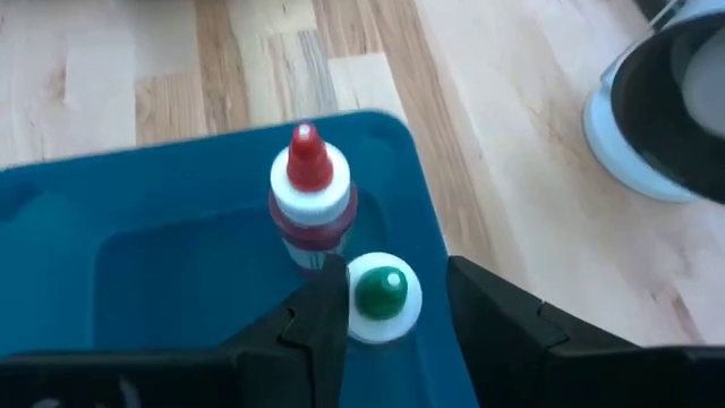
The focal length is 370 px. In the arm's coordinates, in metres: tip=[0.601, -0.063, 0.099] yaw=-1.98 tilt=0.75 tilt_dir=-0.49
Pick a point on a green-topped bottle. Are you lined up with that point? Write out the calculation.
Green-topped bottle: pixel (383, 292)
Where the gripper would land if it went straight down: (399, 268)
Gap right in the picture ≈ -0.004 m
Gap up in the picture ≈ -0.007 m
Picture right, in the arm's axes = (cos(yaw), sin(yaw)) = (cos(-1.98), sin(-1.98)) = (-0.398, -0.917)
Picture up, in the arm's axes = (-sin(yaw), cos(yaw)) = (0.917, -0.398)
Move = gap right * picture right + gap up * picture up = -0.004 * (-0.398, -0.917) + (-0.007) * (0.917, -0.398) = (-0.005, 0.006) m
Goal = tip + move = (0.601, -0.063) + (-0.005, 0.006) = (0.596, -0.057) m
Length of the move = sqrt((-0.005)^2 + 0.006^2) = 0.008 m
Lined up (within 0.02 m)? 0.008 < 0.02, so yes
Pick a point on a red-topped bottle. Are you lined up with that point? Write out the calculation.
Red-topped bottle: pixel (308, 193)
Where the gripper would land if it went straight down: (399, 268)
Gap right in the picture ≈ -0.028 m
Gap up in the picture ≈ 0.025 m
Picture right, in the arm's axes = (cos(yaw), sin(yaw)) = (cos(-1.98), sin(-1.98)) = (-0.398, -0.917)
Picture up, in the arm's axes = (-sin(yaw), cos(yaw)) = (0.917, -0.398)
Move = gap right * picture right + gap up * picture up = -0.028 * (-0.398, -0.917) + 0.025 * (0.917, -0.398) = (0.034, 0.016) m
Goal = tip + move = (0.601, -0.063) + (0.034, 0.016) = (0.635, -0.047) m
Length of the move = sqrt(0.034^2 + 0.016^2) = 0.038 m
Lined up (within 0.02 m)? 0.038 >= 0.02, so no
